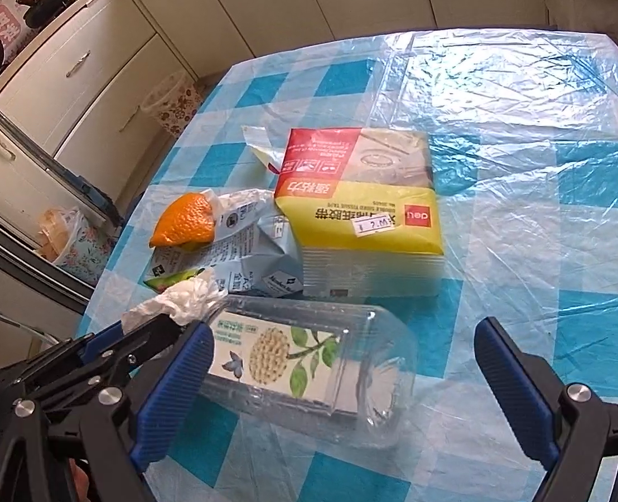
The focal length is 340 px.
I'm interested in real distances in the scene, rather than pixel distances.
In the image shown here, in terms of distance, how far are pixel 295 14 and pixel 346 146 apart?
1084mm

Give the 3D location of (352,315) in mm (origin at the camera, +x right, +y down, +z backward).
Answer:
(17, 26, -133)

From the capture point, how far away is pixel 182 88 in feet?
3.53

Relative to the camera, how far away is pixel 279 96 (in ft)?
1.14

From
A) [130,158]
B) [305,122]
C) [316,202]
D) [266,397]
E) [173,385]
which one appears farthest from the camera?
[130,158]

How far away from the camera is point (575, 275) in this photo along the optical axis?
0.14m

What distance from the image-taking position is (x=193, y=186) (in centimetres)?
33.2

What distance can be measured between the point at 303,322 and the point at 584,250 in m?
0.16

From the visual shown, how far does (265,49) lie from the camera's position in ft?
3.87

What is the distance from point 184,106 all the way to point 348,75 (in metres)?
1.00

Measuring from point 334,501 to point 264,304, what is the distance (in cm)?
11.3

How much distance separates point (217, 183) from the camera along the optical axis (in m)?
0.32

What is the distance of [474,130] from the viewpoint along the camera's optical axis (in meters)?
0.22

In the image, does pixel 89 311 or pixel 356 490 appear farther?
pixel 89 311

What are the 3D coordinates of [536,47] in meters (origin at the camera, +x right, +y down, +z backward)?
(0.206, -0.188, -0.223)

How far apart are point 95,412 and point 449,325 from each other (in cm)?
16.3

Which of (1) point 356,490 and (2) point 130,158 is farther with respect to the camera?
(2) point 130,158

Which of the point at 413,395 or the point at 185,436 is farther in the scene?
the point at 185,436

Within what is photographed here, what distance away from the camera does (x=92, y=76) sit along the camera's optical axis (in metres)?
0.99

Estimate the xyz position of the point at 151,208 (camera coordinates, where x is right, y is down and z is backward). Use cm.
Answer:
(-17.3, -4.4, -34.7)

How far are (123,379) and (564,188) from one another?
265 millimetres

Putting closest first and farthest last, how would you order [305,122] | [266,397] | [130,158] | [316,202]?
[266,397]
[316,202]
[305,122]
[130,158]

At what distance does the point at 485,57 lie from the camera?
24.5cm
